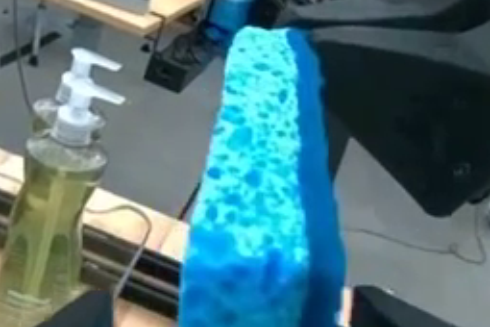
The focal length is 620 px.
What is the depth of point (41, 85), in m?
3.040
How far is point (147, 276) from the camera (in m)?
0.676
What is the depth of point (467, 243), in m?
3.128
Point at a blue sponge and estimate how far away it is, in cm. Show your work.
Position in the image: (266, 252)
Endpoints: (183, 287), (338, 301)
Span in pixels = √((338 − 183)² + (301 − 287)²) = 156 px
True span ≈ 1.7 cm
Depth = focal length × true span / span in pixels = 620 × 1.7 / 156 = 6.8 cm
